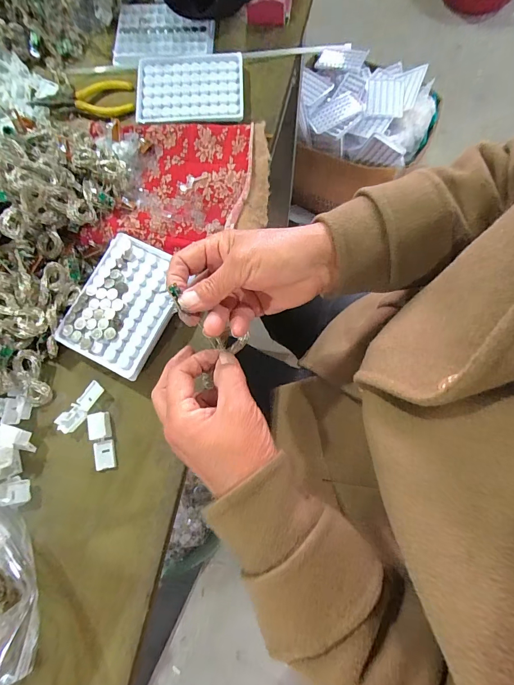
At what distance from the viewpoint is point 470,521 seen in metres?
0.157

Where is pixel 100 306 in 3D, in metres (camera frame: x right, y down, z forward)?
(-0.155, -0.036, 0.336)

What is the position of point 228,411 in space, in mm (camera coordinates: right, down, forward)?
(-20, 47, 233)

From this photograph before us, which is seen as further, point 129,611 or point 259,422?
point 129,611

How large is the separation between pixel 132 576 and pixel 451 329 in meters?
0.335

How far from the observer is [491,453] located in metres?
0.158

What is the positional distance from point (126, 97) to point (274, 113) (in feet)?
0.611

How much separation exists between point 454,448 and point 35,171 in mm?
412

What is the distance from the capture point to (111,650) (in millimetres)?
295

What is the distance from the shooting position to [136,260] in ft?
1.154

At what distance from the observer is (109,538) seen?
31.7 cm

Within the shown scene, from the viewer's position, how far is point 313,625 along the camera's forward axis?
7.86 inches

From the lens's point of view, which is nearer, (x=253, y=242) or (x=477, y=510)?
(x=477, y=510)

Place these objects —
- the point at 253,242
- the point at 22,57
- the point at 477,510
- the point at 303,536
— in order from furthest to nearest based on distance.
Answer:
1. the point at 22,57
2. the point at 253,242
3. the point at 303,536
4. the point at 477,510

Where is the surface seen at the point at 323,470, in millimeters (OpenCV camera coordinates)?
(71, 137, 362)

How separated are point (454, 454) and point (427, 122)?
92.2 cm

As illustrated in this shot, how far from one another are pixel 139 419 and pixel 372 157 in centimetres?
83.9

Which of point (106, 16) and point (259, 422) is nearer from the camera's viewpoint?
point (259, 422)

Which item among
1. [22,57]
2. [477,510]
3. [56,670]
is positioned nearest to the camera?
[477,510]

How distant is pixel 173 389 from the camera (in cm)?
24.9

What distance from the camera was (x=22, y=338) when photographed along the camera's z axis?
0.338 m

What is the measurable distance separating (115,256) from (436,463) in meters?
0.333

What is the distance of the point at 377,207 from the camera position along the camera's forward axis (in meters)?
0.263
